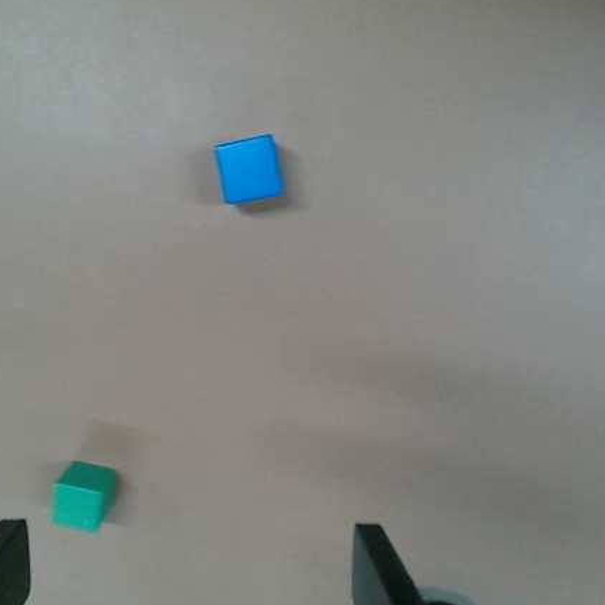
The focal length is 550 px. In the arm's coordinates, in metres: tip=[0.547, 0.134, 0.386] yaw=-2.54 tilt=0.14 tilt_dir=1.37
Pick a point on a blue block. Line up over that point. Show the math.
Blue block: at (247, 163)
Spot straight below the gripper: (257, 314)
Offset right in the picture ≈ -0.007 m
Offset up in the picture ≈ 0.137 m
Picture right, in the arm's axes = (cos(yaw), sin(yaw)) = (cos(-2.54), sin(-2.54)) = (-0.824, -0.566)
Picture up, in the arm's axes = (-sin(yaw), cos(yaw)) = (0.566, -0.824)
Move = offset right · picture right + offset up · picture up = -0.007 · (-0.824, -0.566) + 0.137 · (0.566, -0.824) = (0.083, -0.109) m
Goal = tip + move = (0.547, 0.134) + (0.083, -0.109) = (0.630, 0.025) m
Length of the move = √(0.083² + (-0.109)²) = 0.137 m
Lined up already (within 0.02 m)? 0.137 ≥ 0.02, so no
